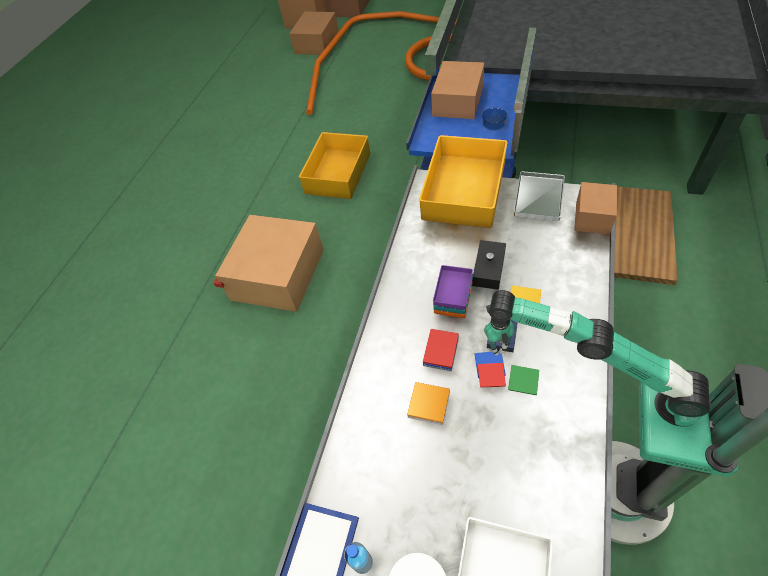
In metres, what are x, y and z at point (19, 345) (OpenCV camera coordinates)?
(-2.486, 0.392, 3.482)

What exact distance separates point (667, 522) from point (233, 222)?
3.361 m

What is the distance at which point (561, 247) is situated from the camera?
238.6 cm

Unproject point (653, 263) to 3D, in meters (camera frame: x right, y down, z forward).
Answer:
(1.717, -0.156, 3.253)

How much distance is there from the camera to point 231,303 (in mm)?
3497

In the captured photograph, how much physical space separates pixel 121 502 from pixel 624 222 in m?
3.531

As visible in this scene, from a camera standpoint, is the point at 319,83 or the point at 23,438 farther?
the point at 319,83

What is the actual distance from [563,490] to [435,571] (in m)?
0.525

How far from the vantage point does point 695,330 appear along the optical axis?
3.001 meters

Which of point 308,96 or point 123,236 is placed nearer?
point 123,236

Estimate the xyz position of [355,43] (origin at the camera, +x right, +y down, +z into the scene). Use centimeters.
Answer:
(-29.9, -256.8, 536.2)

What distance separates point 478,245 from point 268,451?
5.304 ft

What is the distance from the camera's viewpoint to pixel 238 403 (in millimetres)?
3045

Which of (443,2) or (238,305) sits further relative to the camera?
(443,2)

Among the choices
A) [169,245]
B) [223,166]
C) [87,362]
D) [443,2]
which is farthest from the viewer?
[443,2]

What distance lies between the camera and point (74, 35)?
619.6 centimetres

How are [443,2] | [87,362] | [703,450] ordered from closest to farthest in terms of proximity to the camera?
[703,450], [87,362], [443,2]

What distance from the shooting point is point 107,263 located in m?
3.852

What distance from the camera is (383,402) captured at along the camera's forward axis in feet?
6.646

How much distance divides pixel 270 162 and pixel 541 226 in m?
2.666

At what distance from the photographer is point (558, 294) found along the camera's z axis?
2.235 m

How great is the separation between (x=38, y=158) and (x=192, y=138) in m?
1.476

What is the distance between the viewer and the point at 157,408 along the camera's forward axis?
10.117 feet
